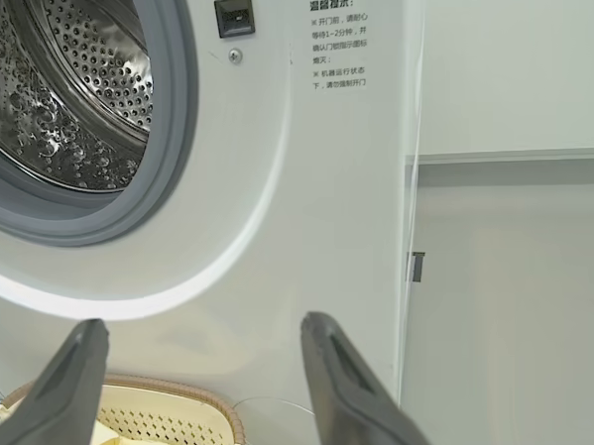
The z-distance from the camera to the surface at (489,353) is 674mm.
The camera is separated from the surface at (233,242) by 384mm.
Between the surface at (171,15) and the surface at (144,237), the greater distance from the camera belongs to the surface at (144,237).
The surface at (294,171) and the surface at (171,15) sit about 122mm from each other.
